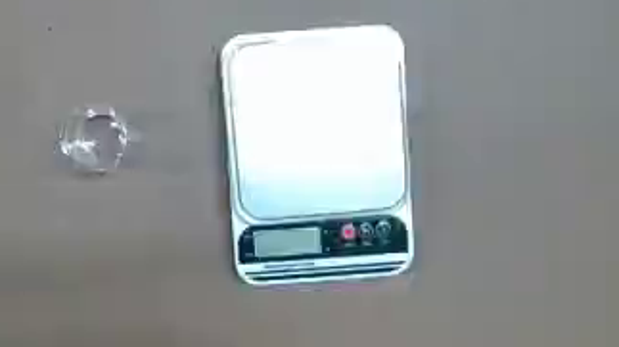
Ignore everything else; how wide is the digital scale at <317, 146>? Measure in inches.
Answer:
5.8
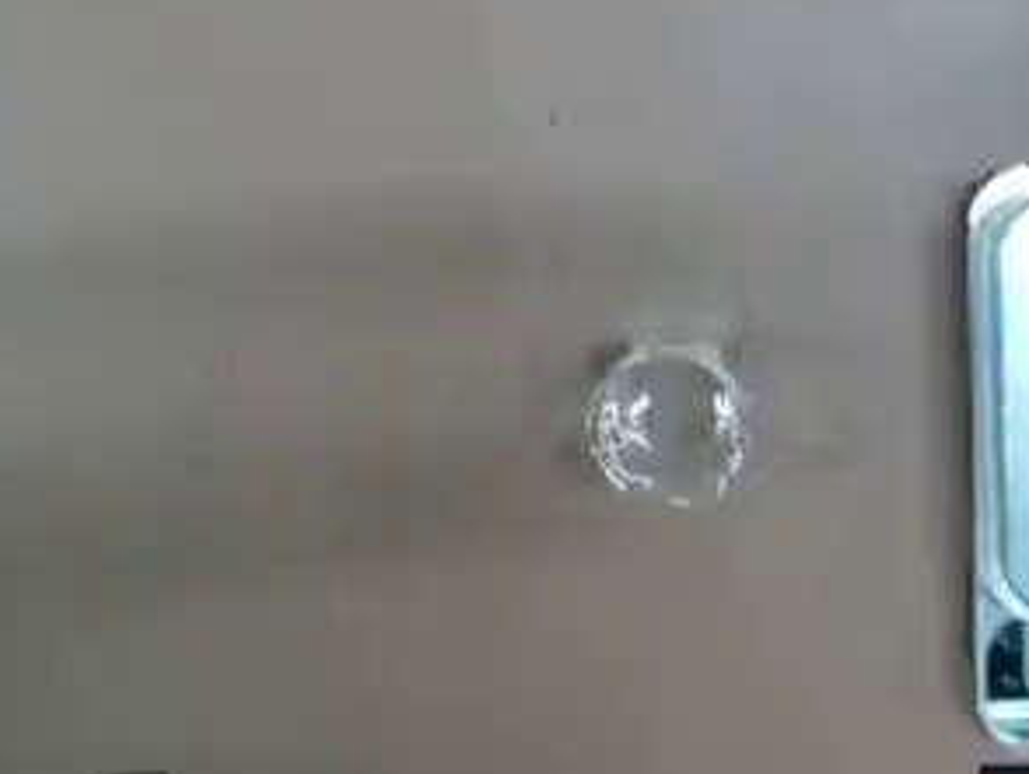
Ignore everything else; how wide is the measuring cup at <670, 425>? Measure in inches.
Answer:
2.2
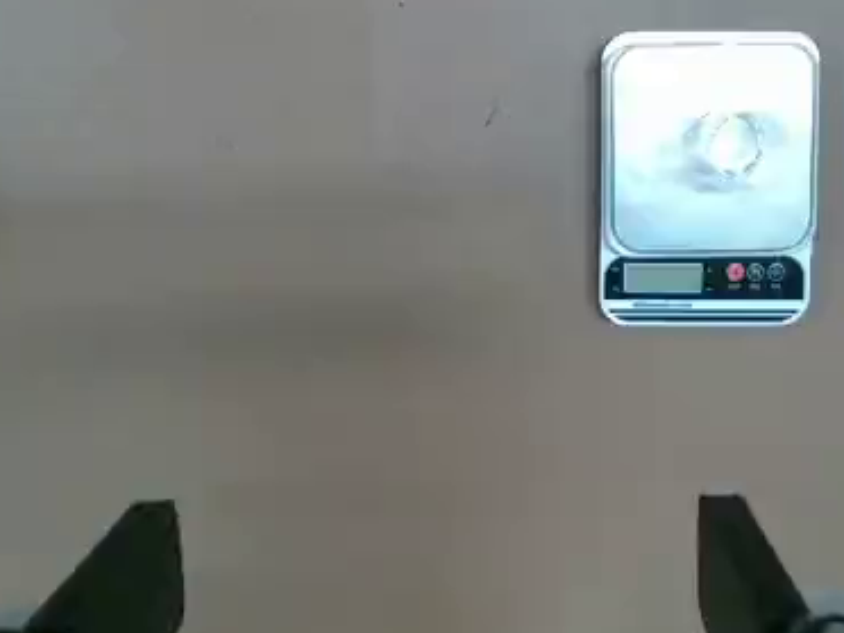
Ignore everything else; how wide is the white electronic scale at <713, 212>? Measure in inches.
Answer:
5.7
